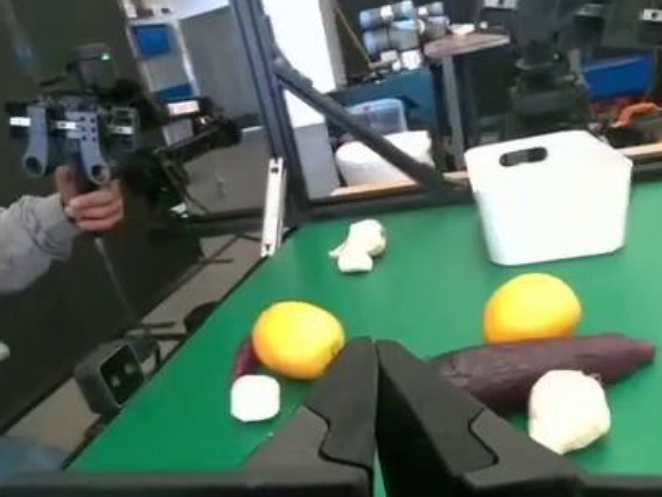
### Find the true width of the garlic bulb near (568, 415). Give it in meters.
Close to 0.040 meters.

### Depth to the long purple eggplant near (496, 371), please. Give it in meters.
Its depth is about 0.318 meters.

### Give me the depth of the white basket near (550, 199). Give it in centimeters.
48.1 centimeters, roughly.

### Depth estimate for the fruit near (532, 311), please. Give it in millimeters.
Maybe 356 millimeters.

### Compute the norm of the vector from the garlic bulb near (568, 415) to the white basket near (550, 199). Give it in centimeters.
Around 25.6 centimeters.

